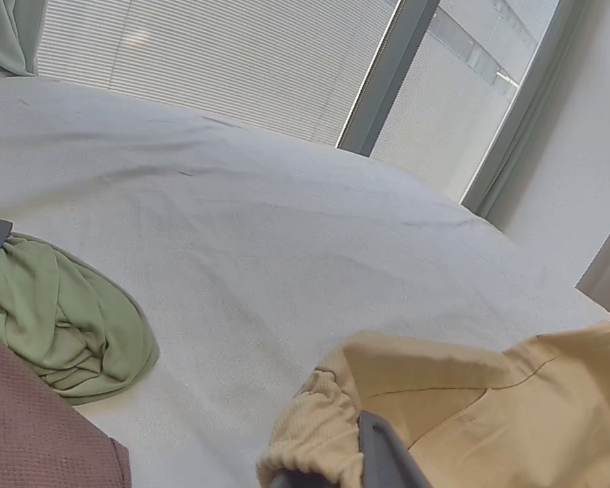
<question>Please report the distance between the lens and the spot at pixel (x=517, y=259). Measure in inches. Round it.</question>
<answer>The camera is 36 in from the spot at pixel (x=517, y=259).</answer>
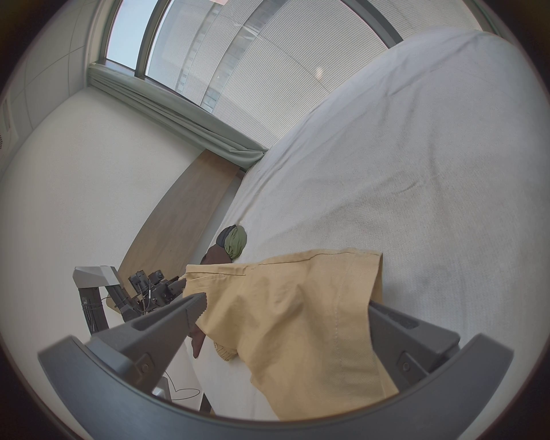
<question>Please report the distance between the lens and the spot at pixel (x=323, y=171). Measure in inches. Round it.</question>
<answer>The camera is 13 in from the spot at pixel (x=323, y=171).</answer>
